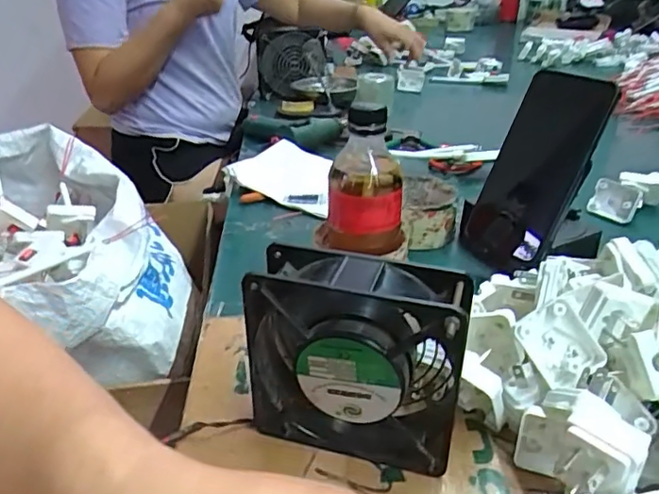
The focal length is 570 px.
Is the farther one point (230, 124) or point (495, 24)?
point (495, 24)

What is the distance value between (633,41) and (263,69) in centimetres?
81.7

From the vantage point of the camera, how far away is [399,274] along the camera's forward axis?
31.1cm

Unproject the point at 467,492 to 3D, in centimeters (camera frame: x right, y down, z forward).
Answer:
(7.9, 14.0, 32.5)

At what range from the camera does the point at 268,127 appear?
2.693 feet

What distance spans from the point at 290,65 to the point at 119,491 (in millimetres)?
910

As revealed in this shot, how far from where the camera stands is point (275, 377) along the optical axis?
35.8 cm

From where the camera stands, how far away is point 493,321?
373mm

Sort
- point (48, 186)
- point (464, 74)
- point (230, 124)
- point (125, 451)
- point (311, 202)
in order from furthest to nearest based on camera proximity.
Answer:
point (230, 124) → point (464, 74) → point (48, 186) → point (311, 202) → point (125, 451)

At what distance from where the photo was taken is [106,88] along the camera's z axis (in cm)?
118.3

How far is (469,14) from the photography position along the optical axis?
1503mm

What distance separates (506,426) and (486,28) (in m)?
1.451

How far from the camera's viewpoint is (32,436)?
23.3cm

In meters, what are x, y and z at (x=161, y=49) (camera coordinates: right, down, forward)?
(-0.301, -0.355, 1.027)

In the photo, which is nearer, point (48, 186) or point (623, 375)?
point (623, 375)

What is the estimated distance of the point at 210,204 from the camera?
0.833 m

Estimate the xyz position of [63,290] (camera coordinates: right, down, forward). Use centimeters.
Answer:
(-20.4, 3.4, 43.8)

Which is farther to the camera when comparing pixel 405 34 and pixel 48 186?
pixel 405 34

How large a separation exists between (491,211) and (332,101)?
454 mm

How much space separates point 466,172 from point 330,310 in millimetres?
469

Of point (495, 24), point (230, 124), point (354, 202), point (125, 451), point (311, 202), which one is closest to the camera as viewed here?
point (125, 451)

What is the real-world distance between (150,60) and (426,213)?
74.6 centimetres

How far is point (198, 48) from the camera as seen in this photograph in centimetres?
115.8
